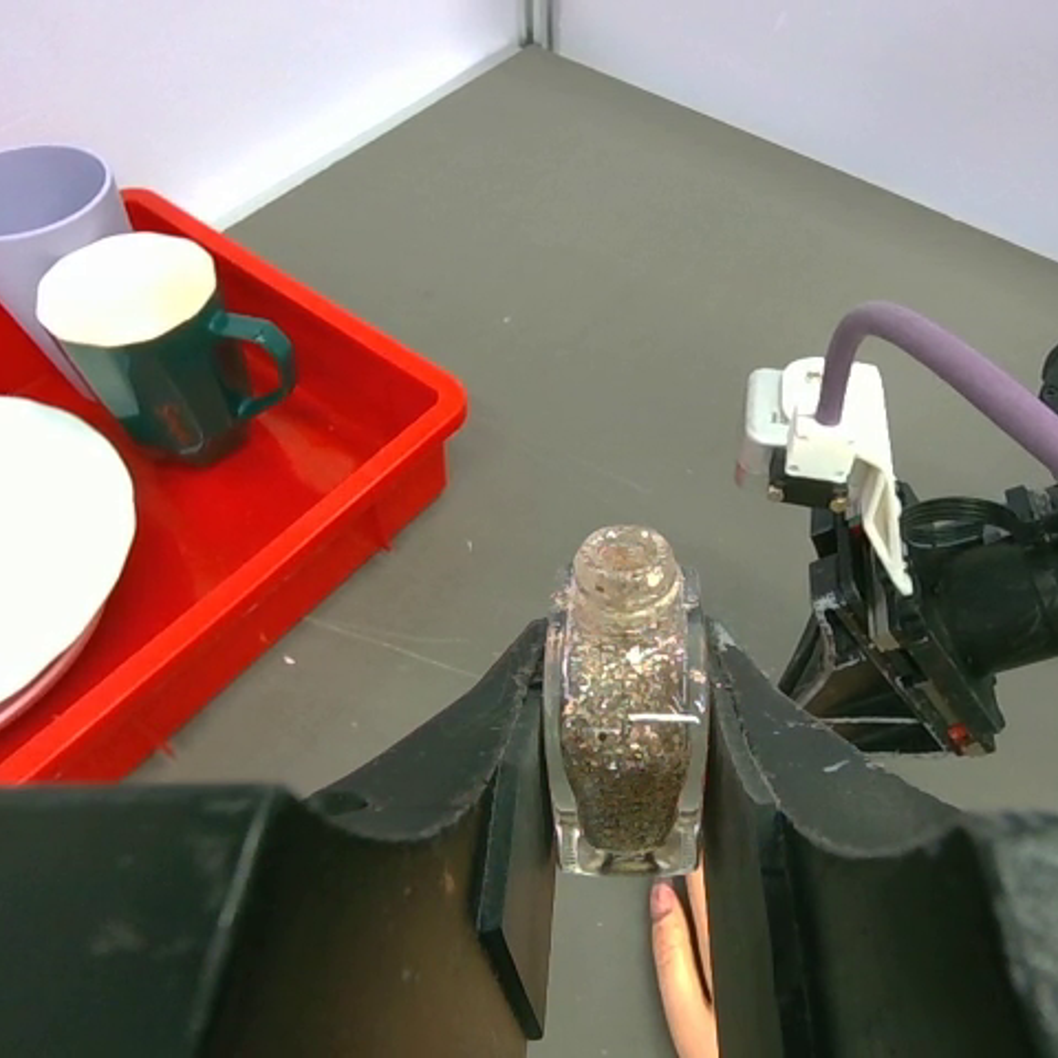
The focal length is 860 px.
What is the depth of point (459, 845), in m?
0.061
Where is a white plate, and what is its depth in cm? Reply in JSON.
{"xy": [23, 519], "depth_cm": 44.5}
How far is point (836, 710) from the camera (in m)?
0.346
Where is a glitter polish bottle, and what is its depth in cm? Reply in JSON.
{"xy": [624, 655], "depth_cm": 10.4}
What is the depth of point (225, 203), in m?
0.651
